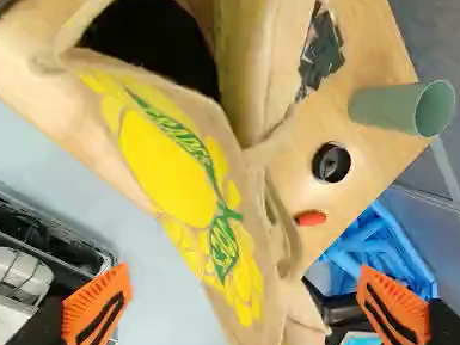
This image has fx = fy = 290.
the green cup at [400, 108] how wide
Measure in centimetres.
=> That'd be about 8.0 centimetres.
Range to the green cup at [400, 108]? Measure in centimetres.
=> I'd estimate 44.4 centimetres.
